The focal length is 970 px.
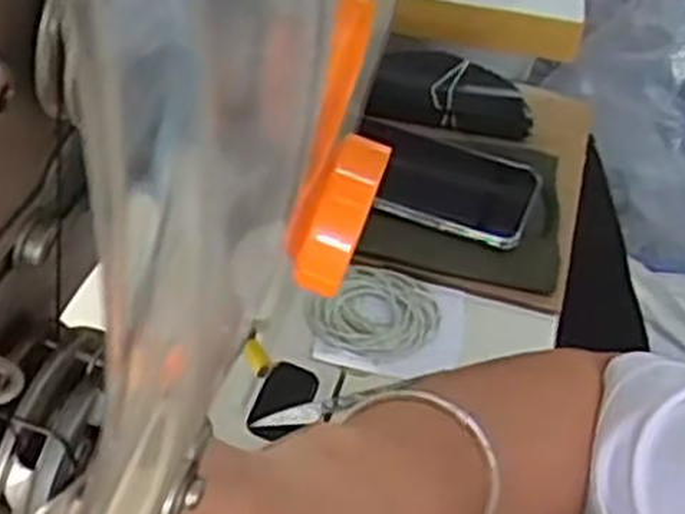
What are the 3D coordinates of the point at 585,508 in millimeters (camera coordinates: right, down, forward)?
(100, 104, 401)

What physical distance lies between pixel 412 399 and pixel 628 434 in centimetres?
9.1

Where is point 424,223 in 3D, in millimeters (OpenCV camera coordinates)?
(52, -21, 617)

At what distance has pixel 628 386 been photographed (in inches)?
15.83

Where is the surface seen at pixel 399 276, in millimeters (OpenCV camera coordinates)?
(36, 12, 599)

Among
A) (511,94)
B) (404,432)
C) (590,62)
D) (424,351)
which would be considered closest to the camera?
(404,432)

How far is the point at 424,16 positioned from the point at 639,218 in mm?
347

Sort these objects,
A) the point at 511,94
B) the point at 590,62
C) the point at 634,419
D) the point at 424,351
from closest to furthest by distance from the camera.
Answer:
the point at 634,419 < the point at 424,351 < the point at 511,94 < the point at 590,62

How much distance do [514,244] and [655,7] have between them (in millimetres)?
346

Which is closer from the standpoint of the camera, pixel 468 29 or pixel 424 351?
pixel 424 351

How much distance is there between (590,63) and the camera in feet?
2.98

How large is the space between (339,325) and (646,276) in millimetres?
440

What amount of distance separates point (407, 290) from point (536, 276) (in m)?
0.08

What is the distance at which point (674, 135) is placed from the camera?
869 mm

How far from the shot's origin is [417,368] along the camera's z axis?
553mm

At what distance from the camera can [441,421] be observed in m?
0.35

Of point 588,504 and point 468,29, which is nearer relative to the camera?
point 588,504

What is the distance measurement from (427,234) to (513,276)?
5.9cm

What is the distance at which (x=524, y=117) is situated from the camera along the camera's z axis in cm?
70.4

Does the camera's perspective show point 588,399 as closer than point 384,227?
Yes

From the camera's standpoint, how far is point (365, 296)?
1.936 feet

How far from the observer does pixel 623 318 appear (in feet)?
2.49

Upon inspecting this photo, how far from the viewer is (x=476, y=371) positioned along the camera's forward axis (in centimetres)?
42.1
